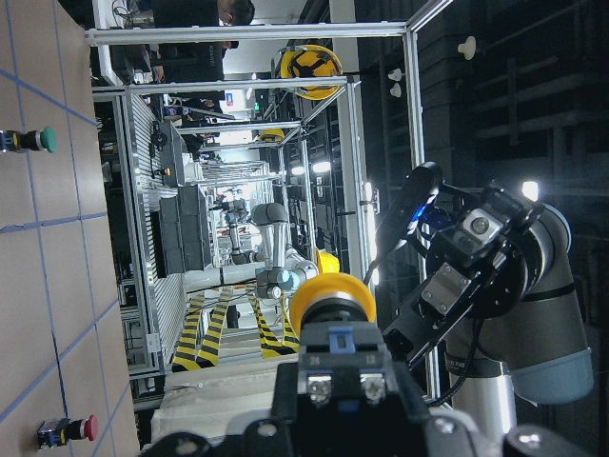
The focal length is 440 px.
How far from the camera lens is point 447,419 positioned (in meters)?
0.112

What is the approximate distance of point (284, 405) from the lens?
12.1 cm

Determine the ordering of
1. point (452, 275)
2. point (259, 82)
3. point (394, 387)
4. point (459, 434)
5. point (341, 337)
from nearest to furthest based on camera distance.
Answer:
point (459, 434), point (394, 387), point (341, 337), point (452, 275), point (259, 82)

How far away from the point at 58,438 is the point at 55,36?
0.801 meters

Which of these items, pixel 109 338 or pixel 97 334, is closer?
pixel 97 334

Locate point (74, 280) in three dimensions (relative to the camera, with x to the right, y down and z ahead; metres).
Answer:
(-0.477, 0.103, 0.906)

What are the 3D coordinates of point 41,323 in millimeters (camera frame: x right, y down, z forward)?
(-437, 153, 724)

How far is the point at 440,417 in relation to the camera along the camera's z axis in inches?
4.42

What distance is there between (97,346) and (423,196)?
36.28 inches

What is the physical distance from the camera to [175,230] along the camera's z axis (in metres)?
2.007

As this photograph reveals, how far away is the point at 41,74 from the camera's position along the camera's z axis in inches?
33.18

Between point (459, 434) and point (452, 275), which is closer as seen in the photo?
point (459, 434)

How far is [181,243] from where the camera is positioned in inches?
79.33

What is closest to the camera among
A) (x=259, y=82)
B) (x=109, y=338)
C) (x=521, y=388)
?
(x=521, y=388)

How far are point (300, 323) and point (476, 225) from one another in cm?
14.4

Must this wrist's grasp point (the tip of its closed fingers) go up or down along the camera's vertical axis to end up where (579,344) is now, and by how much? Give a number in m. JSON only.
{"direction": "down", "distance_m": 0.050}

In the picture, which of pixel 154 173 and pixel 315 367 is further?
pixel 154 173

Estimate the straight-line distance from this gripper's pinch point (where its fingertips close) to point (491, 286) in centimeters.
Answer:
19.7

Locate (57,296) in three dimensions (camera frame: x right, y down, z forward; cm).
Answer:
(-45.5, 12.1, 80.4)

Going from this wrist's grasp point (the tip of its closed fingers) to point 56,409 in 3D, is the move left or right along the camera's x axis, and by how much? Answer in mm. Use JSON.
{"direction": "left", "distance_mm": 438}

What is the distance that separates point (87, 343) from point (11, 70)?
1.799ft

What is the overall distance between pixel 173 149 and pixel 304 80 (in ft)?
3.063

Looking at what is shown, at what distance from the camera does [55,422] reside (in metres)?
0.697

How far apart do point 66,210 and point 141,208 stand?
3.177 feet

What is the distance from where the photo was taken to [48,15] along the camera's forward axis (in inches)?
35.63

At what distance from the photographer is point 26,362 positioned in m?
0.657

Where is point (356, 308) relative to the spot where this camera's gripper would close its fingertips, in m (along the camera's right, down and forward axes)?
(0.008, -0.025, 0.023)
